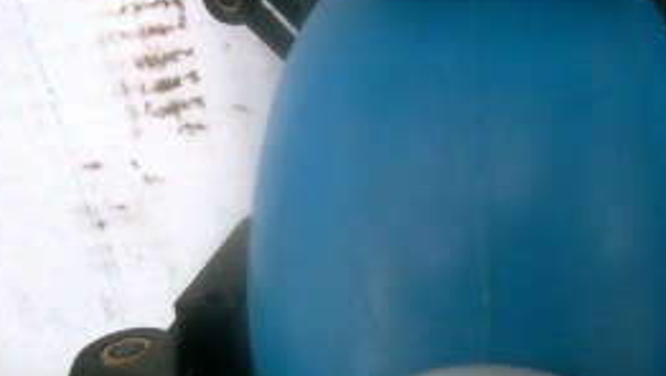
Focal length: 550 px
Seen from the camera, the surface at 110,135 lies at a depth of 28.5 cm.
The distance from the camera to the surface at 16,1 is 27.5 cm.
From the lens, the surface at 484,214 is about 6.4 cm away.
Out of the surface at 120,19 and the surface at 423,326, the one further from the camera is the surface at 120,19.
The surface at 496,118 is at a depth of 6.5 cm.
